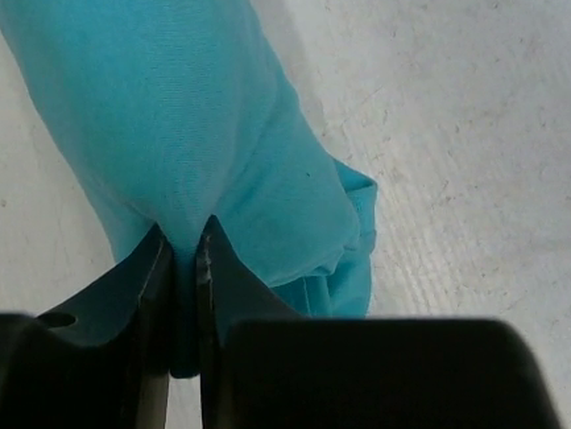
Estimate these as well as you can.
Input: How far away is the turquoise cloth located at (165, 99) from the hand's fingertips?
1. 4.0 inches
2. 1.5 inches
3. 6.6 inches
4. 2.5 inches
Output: 2. 1.5 inches
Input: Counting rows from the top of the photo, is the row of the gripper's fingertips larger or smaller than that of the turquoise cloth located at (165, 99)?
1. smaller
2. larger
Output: 2. larger
